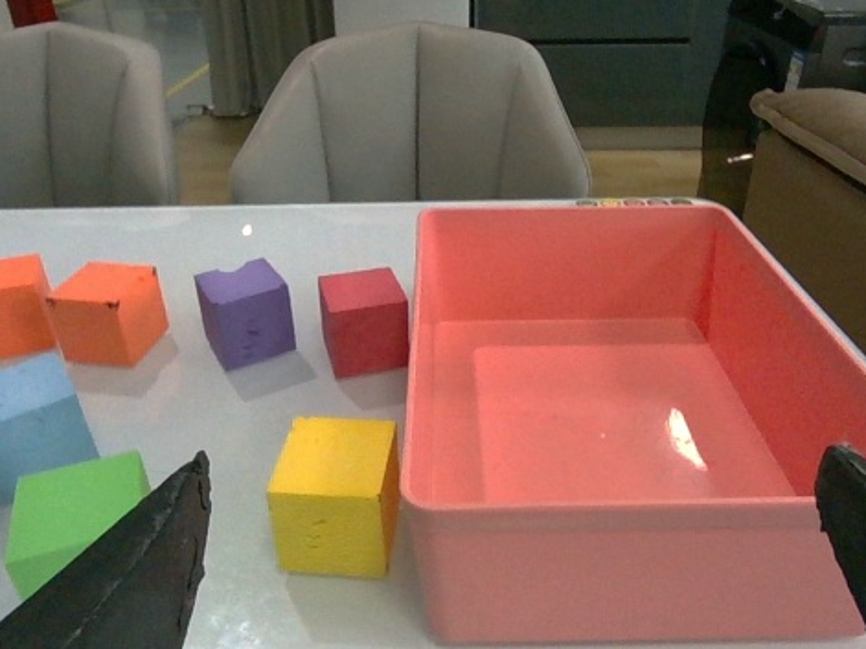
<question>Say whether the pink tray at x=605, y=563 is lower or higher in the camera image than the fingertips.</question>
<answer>Lower.</answer>
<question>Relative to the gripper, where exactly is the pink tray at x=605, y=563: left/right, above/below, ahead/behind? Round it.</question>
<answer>Right 3 inches, down 8 inches, forward 6 inches.</answer>
